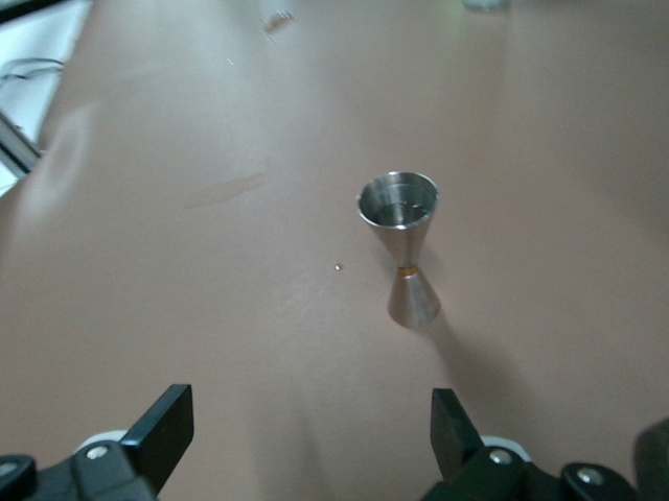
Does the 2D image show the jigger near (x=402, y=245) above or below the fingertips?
Above.
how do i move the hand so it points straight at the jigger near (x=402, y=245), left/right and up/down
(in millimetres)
Right 49 millimetres, up 61 millimetres.
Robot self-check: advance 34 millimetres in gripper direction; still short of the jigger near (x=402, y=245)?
Yes.
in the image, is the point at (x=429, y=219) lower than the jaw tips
No.
